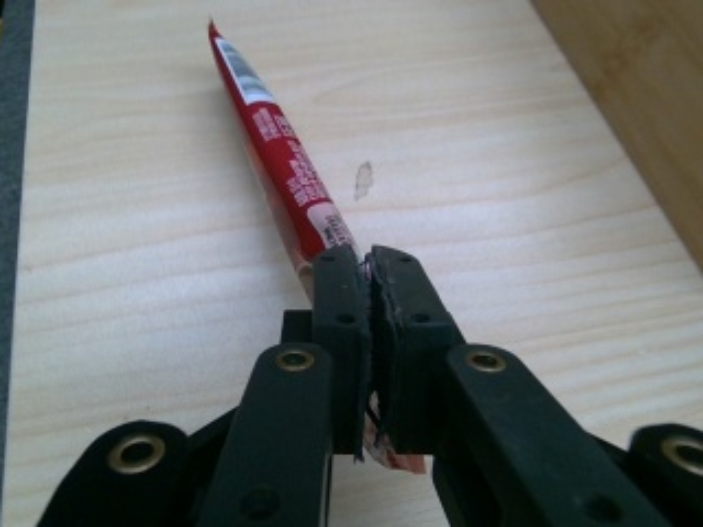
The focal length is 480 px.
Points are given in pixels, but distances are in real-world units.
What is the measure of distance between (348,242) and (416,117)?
0.276ft

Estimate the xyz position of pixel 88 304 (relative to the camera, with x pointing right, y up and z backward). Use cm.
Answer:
(-7.7, -1.2, -13.5)

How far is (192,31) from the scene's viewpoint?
19.0 cm

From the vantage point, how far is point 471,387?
0.223 ft

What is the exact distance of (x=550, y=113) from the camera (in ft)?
0.619

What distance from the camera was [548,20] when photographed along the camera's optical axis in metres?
0.210

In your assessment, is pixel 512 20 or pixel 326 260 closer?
pixel 326 260

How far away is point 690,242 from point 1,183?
1.048m

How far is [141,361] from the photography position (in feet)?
0.424

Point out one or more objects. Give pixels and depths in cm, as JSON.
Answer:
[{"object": "long red tea packet", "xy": [280, 154], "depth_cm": 13.4}]

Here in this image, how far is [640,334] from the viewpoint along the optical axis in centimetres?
15.0

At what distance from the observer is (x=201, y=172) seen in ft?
0.523

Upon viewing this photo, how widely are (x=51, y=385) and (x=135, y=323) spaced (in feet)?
0.087

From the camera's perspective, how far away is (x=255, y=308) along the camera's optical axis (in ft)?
0.459

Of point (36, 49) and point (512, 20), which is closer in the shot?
point (36, 49)

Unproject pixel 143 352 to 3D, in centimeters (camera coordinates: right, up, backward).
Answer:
(-5.8, -2.5, -13.0)

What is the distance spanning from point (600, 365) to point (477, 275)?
0.043 m

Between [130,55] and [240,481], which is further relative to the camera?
[130,55]
